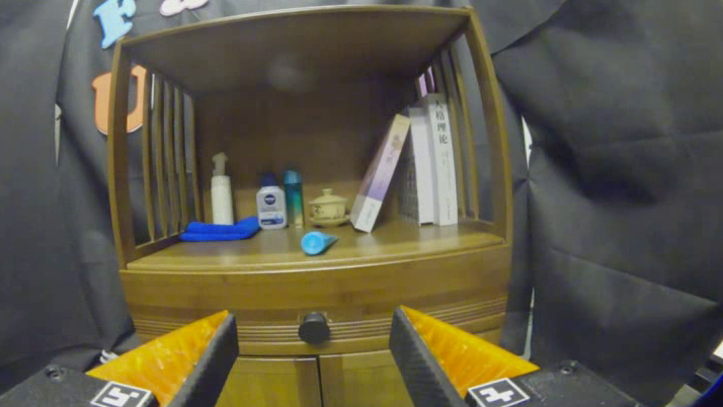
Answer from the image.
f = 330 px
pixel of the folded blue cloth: x=219, y=231
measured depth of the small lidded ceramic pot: 658 millimeters
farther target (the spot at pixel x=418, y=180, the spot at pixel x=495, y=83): the spot at pixel x=418, y=180
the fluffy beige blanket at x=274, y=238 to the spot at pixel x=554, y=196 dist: not in view
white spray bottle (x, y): x=222, y=189
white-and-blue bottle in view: true
